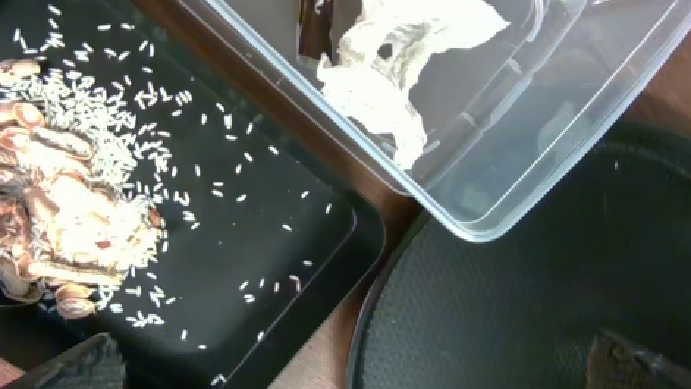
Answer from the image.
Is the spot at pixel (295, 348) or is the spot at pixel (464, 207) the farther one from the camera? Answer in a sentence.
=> Given the spot at pixel (295, 348) and the spot at pixel (464, 207), the farther one from the lens is the spot at pixel (295, 348).
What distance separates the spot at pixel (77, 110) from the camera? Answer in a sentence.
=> The camera is separated from the spot at pixel (77, 110) by 27.5 cm.
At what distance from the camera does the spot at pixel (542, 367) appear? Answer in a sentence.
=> The spot at pixel (542, 367) has a depth from the camera of 36.0 cm.
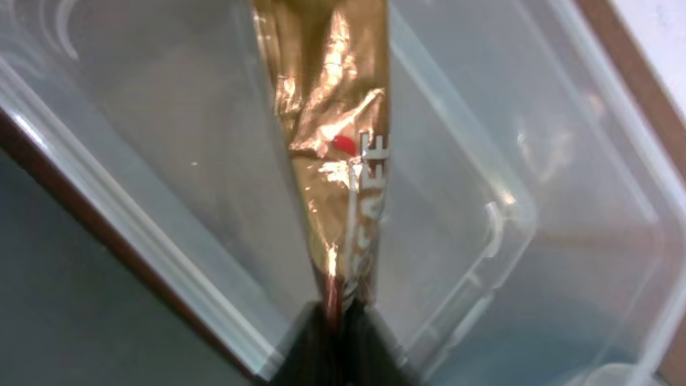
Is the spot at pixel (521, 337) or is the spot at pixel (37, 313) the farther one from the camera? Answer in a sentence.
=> Given the spot at pixel (521, 337) and the spot at pixel (37, 313), the farther one from the lens is the spot at pixel (521, 337).
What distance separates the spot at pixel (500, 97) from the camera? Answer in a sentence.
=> The camera is separated from the spot at pixel (500, 97) by 26.5 cm.
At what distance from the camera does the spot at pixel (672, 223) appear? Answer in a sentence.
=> The spot at pixel (672, 223) has a depth from the camera of 17.6 cm.
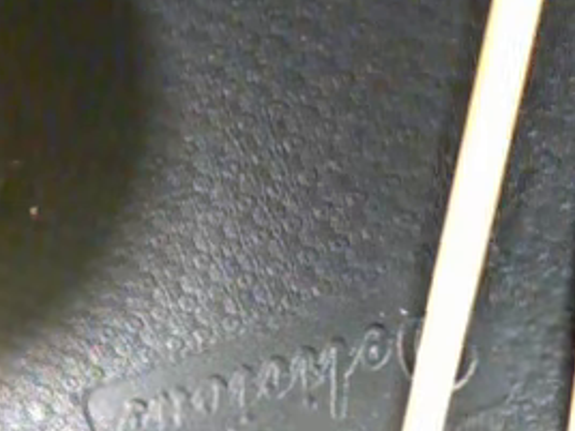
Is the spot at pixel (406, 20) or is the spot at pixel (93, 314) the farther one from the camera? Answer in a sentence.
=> Given the spot at pixel (406, 20) and the spot at pixel (93, 314), the farther one from the lens is the spot at pixel (93, 314).
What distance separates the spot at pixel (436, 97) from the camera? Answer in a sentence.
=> The camera is separated from the spot at pixel (436, 97) by 12.1 cm.
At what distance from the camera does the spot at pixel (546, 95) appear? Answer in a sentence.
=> The spot at pixel (546, 95) has a depth from the camera of 11.6 cm.
